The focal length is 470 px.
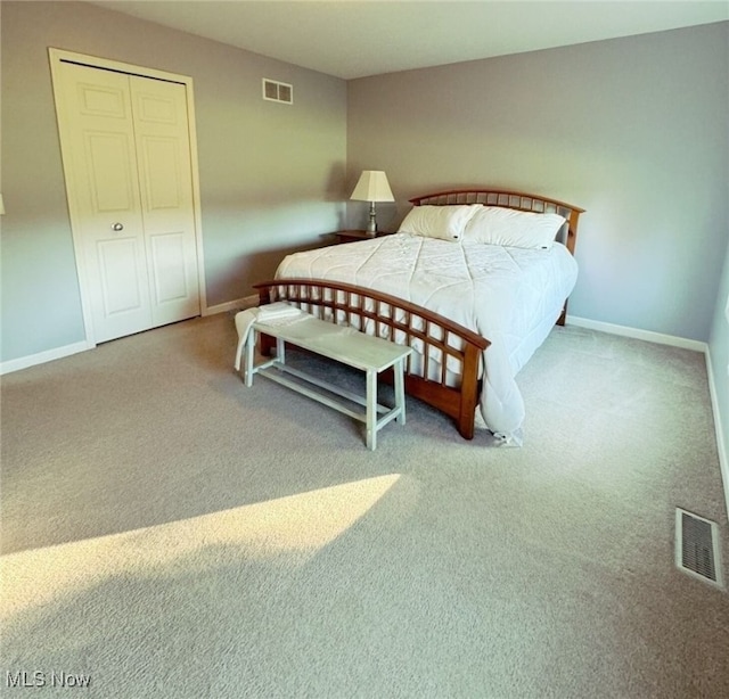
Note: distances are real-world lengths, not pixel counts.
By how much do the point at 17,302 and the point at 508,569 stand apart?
11.2ft

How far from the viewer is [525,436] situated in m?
2.59

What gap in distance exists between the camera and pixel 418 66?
4.70 meters

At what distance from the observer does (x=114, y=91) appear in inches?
135

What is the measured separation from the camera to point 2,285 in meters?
3.12

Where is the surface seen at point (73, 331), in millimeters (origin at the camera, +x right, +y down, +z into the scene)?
(-2194, -133, 3578)

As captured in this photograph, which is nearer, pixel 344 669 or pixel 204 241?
pixel 344 669

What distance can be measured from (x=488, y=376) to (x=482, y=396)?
0.38 feet

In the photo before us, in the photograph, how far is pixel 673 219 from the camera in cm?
371

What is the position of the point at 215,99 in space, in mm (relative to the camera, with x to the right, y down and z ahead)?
(-1291, -2171, 4121)

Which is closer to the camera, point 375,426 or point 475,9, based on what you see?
point 375,426

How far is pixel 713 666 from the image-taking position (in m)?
1.39

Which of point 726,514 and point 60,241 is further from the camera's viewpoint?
point 60,241

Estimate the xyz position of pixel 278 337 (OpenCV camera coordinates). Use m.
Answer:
(-0.52, -0.07, 2.87)

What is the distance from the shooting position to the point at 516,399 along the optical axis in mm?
2393

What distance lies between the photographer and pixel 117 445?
2.44 meters

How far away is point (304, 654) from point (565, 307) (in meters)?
3.82

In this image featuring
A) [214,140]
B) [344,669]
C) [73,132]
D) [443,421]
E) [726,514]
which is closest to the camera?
[344,669]

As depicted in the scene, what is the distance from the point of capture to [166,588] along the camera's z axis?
1.63 metres

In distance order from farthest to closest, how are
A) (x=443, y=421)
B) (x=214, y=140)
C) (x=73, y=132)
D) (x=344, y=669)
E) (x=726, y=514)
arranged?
(x=214, y=140), (x=73, y=132), (x=443, y=421), (x=726, y=514), (x=344, y=669)

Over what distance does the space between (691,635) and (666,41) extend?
390 cm

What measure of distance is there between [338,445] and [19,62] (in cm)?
306

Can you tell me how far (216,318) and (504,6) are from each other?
330cm
